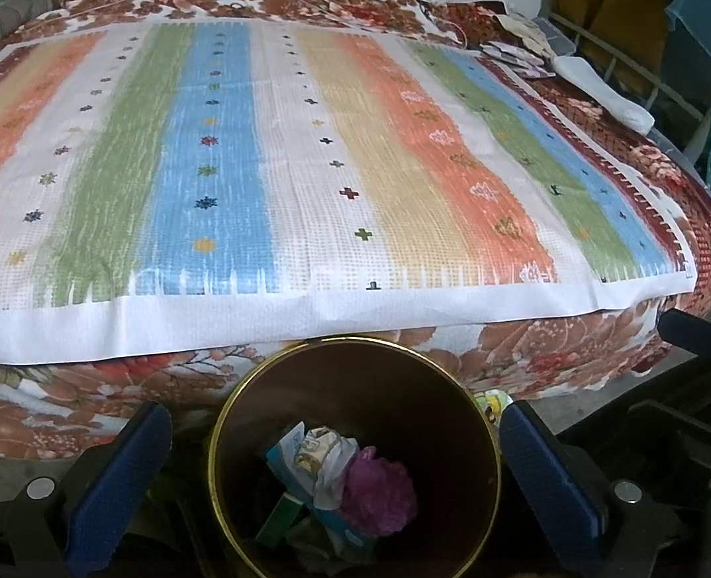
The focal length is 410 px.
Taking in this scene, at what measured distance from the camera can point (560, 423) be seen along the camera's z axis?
95.6 cm

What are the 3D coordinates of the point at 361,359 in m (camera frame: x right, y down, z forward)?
(0.006, 0.068, 0.389)

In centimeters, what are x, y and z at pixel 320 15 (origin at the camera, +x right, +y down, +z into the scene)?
(-8.6, -75.7, 94.0)

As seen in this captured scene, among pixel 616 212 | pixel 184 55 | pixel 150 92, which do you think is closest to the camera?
pixel 150 92

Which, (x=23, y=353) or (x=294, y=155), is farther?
(x=294, y=155)

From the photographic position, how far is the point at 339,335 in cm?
36.4

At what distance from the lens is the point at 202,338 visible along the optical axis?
312mm

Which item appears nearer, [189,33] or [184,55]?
[184,55]

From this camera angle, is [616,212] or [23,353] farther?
[616,212]

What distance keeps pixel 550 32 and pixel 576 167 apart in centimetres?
95.3

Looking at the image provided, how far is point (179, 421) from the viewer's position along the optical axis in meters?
0.417

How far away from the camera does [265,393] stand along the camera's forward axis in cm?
36.4

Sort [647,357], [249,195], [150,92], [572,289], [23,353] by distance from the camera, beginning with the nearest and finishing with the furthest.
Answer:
[23,353] → [249,195] → [572,289] → [150,92] → [647,357]

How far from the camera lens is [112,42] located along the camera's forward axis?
2.082 ft

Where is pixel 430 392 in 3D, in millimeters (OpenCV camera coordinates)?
(75, 102, 390)

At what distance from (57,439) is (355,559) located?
0.440 meters

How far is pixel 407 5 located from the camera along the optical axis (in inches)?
41.52

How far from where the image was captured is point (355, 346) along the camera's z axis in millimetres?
372

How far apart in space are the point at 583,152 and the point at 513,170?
0.281 m

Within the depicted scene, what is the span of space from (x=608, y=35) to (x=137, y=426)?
60.56 inches

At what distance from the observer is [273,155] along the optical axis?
0.440 metres

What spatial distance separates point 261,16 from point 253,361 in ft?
3.116
